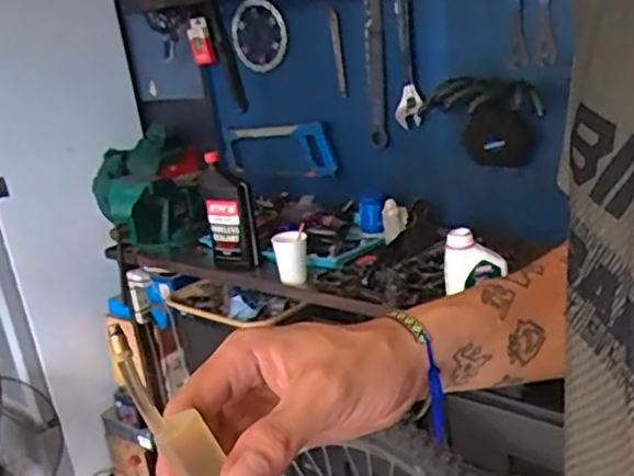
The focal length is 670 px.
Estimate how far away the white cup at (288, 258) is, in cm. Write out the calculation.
Edge pixels: (288, 230), (289, 285)
Real size ≈ 11.2 cm
Size in the image = sqrt((289 - 288)^2 + (285 - 230)^2) = 55 px
Depth = focal length * real size / size in the image = 670 * 11.2 / 55 = 136.4 cm
